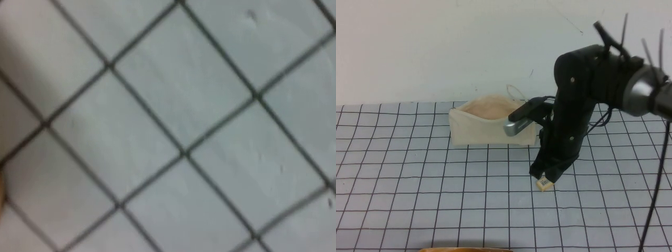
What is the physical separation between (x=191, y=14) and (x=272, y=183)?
0.085 metres

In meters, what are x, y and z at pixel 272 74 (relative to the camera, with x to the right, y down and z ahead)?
(0.045, -0.022, 0.207)

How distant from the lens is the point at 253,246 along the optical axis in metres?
0.233

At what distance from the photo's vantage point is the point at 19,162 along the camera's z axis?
0.783ft

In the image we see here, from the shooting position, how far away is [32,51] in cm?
22.0

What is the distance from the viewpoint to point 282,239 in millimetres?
231

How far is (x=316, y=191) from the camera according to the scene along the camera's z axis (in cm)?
22.1

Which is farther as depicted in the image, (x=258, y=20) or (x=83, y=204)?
(x=83, y=204)

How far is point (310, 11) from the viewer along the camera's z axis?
197 millimetres

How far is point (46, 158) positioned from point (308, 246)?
0.428 feet

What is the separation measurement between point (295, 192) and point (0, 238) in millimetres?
147

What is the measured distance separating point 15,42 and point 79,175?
0.067m

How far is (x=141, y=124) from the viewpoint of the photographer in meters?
0.223

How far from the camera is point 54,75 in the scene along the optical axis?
222 millimetres

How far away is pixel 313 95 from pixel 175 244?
97 millimetres

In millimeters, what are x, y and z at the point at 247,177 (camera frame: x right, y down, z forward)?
(37, 24, 224)

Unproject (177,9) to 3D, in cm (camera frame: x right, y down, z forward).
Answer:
(0.4, -4.9, 20.6)

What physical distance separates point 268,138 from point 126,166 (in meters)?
0.067

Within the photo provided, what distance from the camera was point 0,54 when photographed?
0.732 ft
